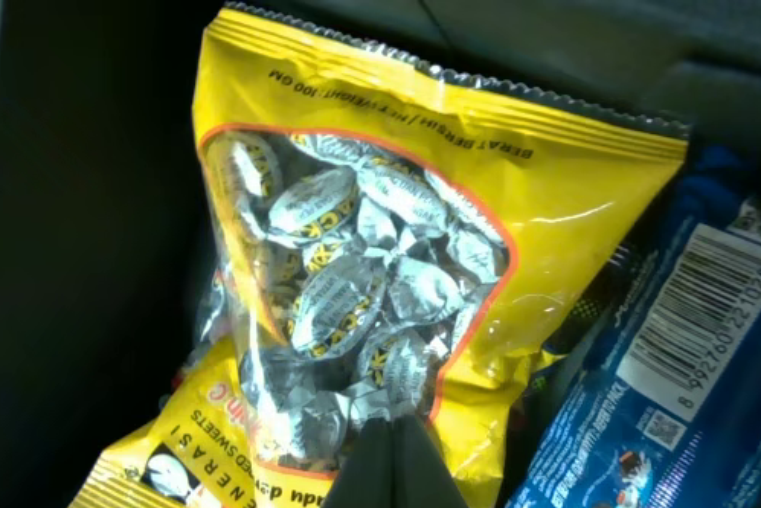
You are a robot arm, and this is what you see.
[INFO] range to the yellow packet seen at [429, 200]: 10.1 centimetres.
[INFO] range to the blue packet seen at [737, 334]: 9.6 centimetres.
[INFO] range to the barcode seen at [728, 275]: 9.6 centimetres.
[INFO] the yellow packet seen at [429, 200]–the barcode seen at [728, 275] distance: 6.1 centimetres.
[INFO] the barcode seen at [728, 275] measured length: 3.7 centimetres.
